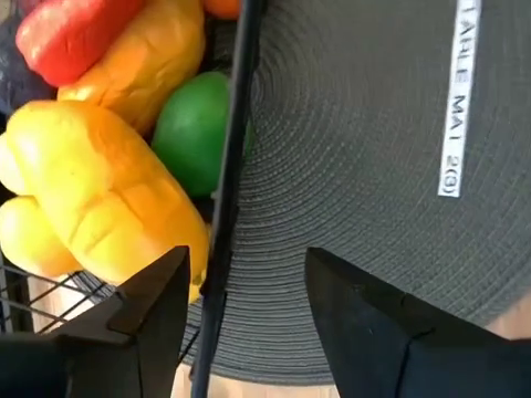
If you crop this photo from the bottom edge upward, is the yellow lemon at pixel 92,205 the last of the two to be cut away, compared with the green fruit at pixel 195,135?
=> No
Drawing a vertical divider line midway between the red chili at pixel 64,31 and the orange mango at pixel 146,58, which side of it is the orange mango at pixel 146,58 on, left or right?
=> Right
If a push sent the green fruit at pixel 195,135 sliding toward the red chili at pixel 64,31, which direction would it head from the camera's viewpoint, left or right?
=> Left
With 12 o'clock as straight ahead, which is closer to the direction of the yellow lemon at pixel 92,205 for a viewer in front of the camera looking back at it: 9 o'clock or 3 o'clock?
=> 3 o'clock
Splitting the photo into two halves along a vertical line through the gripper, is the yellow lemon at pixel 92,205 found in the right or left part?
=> Left
